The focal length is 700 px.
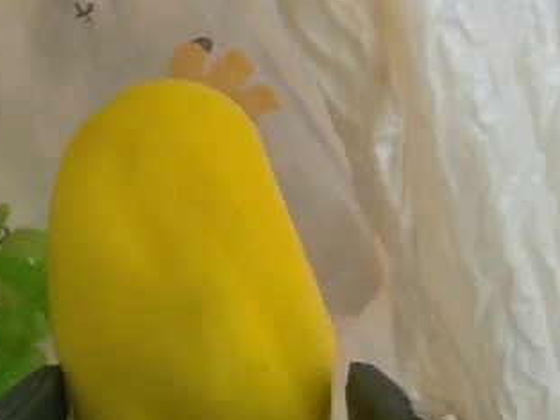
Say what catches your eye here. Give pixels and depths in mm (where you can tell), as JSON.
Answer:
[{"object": "yellow lemon-like fruit", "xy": [192, 340], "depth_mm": 120}, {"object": "bag", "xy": [553, 179]}]

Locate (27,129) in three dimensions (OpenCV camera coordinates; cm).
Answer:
(-8.9, -2.8, 24.6)

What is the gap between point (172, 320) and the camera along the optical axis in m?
0.121

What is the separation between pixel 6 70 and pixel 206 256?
159mm

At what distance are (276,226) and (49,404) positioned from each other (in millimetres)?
54

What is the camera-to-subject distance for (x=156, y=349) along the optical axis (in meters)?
0.121

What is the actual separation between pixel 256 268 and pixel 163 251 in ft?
0.055

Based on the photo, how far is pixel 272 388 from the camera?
0.397ft

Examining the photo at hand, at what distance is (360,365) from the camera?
140mm

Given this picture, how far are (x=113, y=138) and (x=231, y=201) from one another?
1.01 inches

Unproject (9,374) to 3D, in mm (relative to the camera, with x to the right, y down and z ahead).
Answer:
(-73, 44, 183)

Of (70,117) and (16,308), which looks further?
(70,117)

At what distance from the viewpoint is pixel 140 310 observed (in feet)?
0.402

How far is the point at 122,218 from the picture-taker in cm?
12.6

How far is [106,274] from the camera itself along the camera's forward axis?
0.125m

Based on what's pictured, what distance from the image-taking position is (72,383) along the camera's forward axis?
0.423ft
